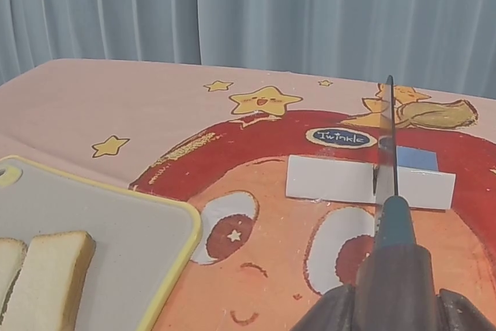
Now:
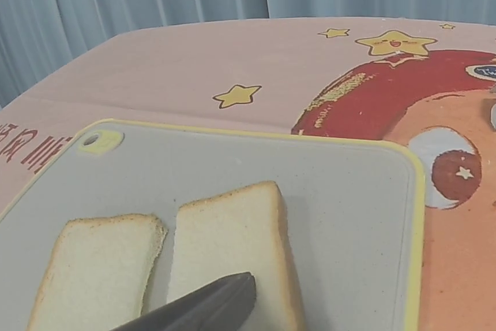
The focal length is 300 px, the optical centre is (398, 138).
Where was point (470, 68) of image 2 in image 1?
[311, 131]
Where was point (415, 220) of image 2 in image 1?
[171, 272]
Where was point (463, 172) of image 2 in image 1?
[234, 235]
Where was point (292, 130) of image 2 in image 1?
[130, 185]
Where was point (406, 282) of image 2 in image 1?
[146, 314]
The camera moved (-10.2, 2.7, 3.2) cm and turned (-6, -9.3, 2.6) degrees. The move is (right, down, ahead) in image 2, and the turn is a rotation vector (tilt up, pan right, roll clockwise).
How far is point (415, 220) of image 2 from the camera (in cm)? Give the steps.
In image 1: (171, 272)
Lens distortion: too large to triangulate
Estimated depth ~ 12.1 cm
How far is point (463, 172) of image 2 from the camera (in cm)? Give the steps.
In image 1: (234, 235)
Lens distortion: too large to triangulate
Estimated depth ~ 15.0 cm
